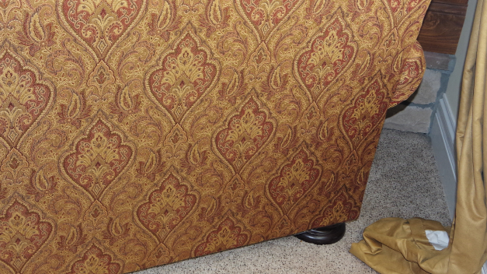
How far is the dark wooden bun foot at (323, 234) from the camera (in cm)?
189.2
